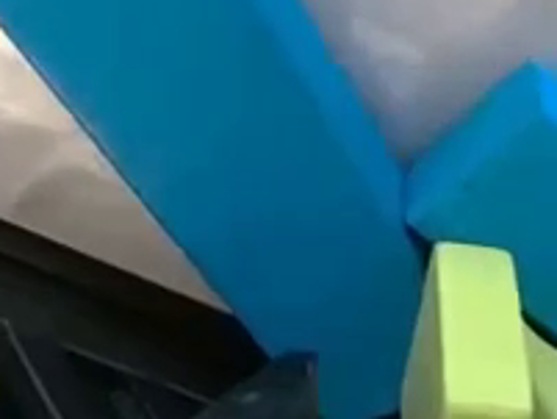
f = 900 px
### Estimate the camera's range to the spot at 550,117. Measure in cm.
10.6 centimeters

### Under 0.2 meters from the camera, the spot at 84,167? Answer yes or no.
yes

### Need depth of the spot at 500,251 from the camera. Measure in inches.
4.5 inches

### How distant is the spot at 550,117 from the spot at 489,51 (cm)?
1.6 centimeters

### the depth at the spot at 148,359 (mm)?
136 millimeters

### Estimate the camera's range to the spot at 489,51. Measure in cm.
11.7 centimeters

